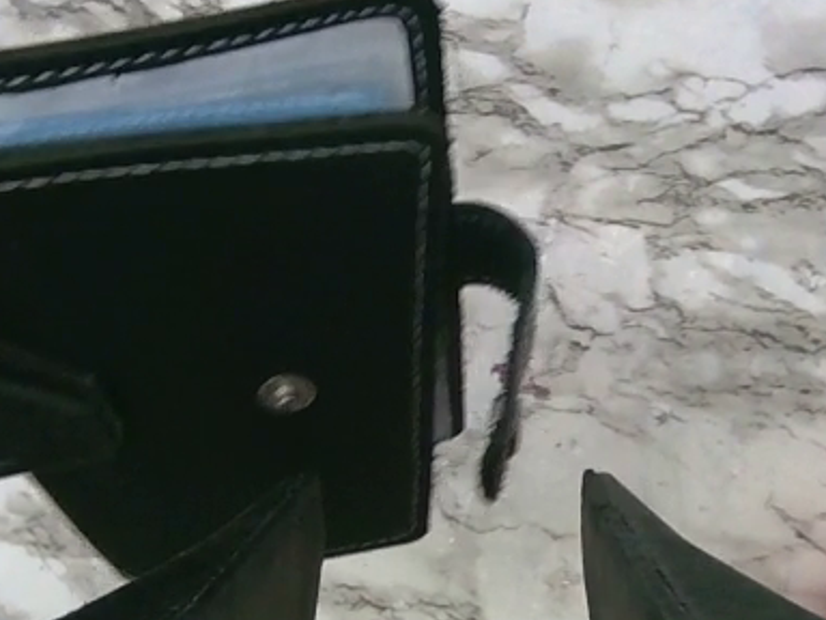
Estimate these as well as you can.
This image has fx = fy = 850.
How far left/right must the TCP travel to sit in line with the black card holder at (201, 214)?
Left: 30 mm

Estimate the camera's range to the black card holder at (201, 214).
About 106 mm

